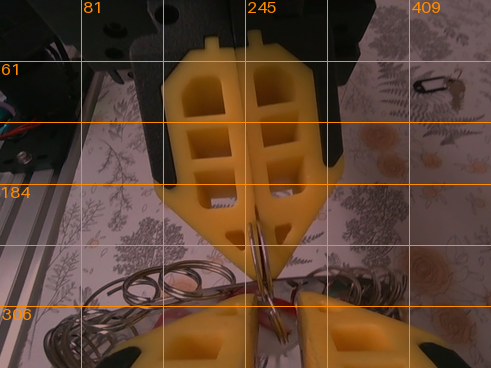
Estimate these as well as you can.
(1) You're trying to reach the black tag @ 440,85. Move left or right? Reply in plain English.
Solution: The lateral correction needed for the black tag @ 440,85 is to the right.
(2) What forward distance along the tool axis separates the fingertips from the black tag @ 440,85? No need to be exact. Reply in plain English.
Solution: In the pointing direction, the distance still to close between the jaws and the black tag @ 440,85 is 13in.
